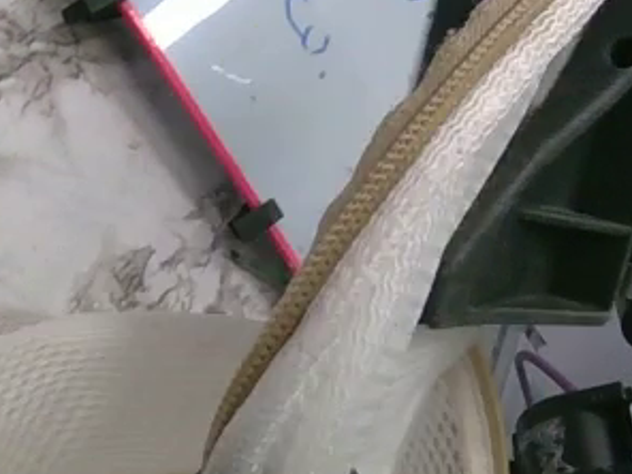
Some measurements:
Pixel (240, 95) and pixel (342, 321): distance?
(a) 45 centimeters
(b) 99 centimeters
a
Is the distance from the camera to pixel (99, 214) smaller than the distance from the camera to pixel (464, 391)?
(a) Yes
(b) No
b
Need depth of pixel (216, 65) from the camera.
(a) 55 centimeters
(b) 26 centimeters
a
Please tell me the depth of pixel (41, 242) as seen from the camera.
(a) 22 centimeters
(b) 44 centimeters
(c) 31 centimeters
b
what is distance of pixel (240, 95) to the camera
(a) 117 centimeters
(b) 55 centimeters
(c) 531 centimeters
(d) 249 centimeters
b
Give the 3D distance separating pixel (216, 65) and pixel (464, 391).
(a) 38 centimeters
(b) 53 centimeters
a
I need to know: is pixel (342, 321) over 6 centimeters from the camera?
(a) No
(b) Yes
b
